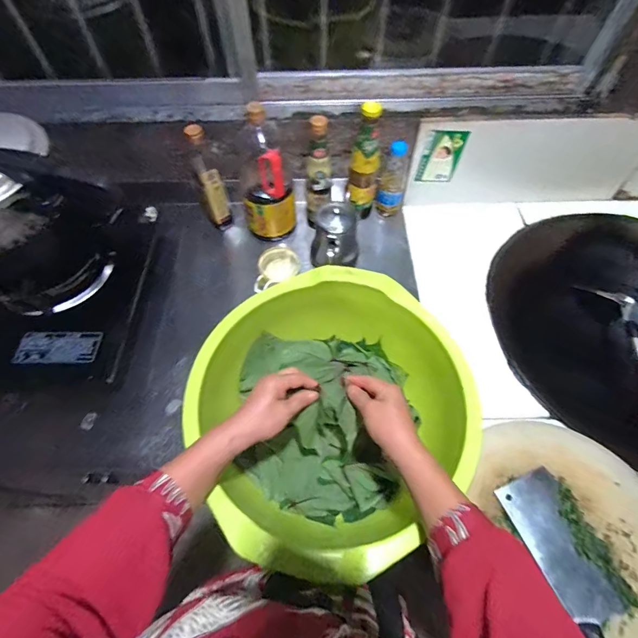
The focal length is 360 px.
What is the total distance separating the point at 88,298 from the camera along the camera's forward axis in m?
0.71

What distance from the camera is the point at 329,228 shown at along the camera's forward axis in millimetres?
726

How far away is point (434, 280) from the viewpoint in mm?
834

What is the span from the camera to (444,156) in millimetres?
821

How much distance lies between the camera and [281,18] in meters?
0.68

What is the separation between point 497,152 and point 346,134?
35.7 cm

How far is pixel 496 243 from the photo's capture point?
0.87 m

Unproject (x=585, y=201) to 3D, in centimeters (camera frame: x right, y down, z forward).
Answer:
(69.1, -30.5, 93.6)

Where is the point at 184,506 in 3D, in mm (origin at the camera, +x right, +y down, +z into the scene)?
(-140, 195, 376)

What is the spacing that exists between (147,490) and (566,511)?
0.59m

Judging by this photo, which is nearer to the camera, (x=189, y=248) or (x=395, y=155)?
(x=395, y=155)

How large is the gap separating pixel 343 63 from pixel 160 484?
835 mm

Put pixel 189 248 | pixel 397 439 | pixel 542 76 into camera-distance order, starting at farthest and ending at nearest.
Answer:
pixel 189 248 → pixel 542 76 → pixel 397 439

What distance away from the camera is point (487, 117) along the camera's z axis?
0.79 metres

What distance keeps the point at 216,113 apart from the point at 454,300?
658mm

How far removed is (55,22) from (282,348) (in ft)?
2.76

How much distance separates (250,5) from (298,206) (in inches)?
14.74

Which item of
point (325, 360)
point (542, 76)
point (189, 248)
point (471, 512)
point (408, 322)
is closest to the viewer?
point (471, 512)

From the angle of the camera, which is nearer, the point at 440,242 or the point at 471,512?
the point at 471,512

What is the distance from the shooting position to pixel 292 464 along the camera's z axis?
0.59 m

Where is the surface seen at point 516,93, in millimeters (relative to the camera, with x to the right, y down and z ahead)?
(415, -474, 757)

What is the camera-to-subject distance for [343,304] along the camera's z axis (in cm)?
62.1

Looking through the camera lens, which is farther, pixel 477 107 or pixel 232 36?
pixel 477 107
